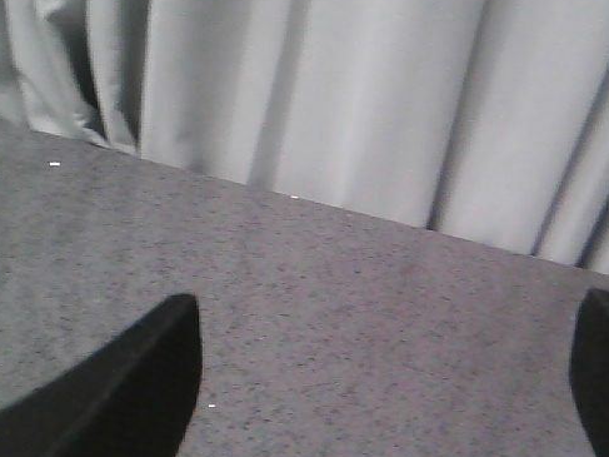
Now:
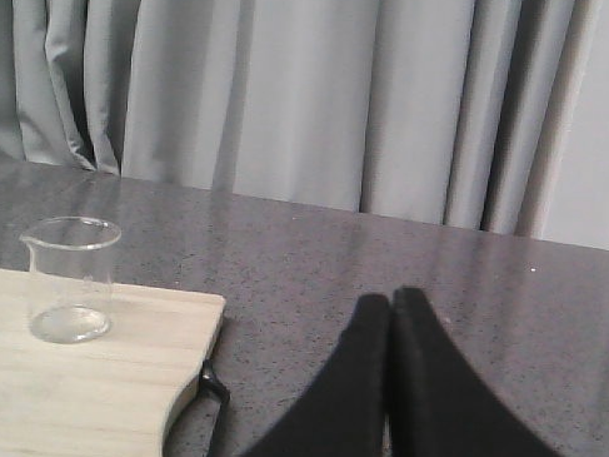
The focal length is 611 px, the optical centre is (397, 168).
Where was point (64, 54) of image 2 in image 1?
[60, 10]
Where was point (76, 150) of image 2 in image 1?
[84, 124]
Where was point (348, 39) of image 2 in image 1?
[439, 15]
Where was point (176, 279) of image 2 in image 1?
hidden
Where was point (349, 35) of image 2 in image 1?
[441, 10]
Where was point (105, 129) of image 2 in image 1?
[117, 104]
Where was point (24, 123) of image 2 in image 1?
[23, 82]
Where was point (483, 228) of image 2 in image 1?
[583, 265]
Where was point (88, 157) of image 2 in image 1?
[99, 132]
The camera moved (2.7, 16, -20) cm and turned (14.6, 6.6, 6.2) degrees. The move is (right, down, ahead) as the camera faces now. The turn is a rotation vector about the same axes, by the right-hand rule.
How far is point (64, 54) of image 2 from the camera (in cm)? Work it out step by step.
Same point in image 1: (60, 10)
Lens distortion: small
Corrected for the turn = (60, 10) rotated by (-14.6, -6.6, -6.2) degrees = (-36, 206)
Parallax in y = 206 - 54 = 152 px
Pixels from centre = 206 - 168 = 38 px
Depth = (focal length · move down - pixels from centre · move ahead) / parallax = (611 · 16 - 38 · (-20)) / 152 = (9776 - (-760)) / 152 = 10536 / 152 = 69.3 cm
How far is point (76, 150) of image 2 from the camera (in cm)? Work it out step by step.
Same point in image 1: (84, 124)
Lens distortion: small
Corrected for the turn = (84, 124) rotated by (-14.6, -6.6, -6.2) degrees = (-14, 325)
Parallax in y = 325 - 150 = 175 px
Pixels from centre = 325 - 168 = 157 px
Depth = (focal length · move down - pixels from centre · move ahead) / parallax = (611 · 16 - 157 · (-20)) / 175 = (9776 - (-3140)) / 175 = 12916 / 175 = 73.8 cm
